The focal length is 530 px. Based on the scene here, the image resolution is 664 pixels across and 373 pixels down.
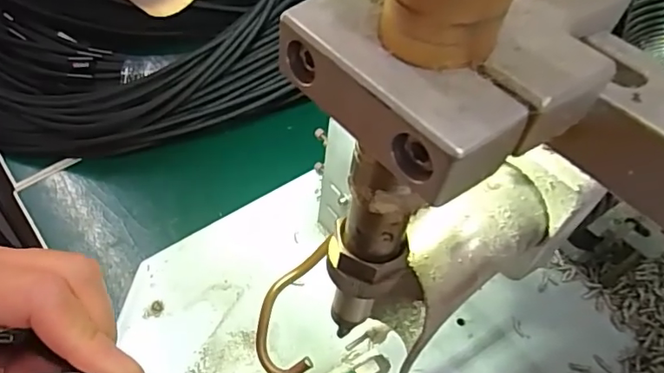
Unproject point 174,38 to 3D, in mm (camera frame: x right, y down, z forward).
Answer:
(-122, -114, 401)

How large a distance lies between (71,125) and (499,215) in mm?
276

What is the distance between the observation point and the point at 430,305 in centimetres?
16.8

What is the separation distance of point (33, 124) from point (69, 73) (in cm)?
4.4

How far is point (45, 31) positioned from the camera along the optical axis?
375mm

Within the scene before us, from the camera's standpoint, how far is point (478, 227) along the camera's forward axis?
168mm

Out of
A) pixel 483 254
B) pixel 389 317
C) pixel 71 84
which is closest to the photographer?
pixel 483 254

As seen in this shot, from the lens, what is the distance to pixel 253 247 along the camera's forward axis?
29.8 centimetres

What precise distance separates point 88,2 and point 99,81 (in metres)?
0.07

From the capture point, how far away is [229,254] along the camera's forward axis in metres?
0.29

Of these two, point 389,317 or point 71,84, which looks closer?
point 389,317

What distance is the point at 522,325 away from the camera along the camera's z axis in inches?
11.40

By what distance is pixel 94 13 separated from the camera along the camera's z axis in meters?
0.38

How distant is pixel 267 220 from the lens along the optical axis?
0.31 meters

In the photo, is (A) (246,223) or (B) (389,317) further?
(A) (246,223)

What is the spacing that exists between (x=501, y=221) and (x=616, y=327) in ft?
0.54

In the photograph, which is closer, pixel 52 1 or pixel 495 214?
pixel 495 214

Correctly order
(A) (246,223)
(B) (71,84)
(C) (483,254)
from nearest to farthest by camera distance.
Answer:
1. (C) (483,254)
2. (A) (246,223)
3. (B) (71,84)

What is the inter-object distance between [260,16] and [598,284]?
23.4 cm

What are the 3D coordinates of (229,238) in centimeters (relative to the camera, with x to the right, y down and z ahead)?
(-6.0, 3.0, 30.0)

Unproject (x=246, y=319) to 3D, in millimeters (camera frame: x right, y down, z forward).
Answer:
(-46, 69, 271)

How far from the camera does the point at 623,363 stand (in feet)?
0.93

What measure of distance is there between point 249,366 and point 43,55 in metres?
0.26
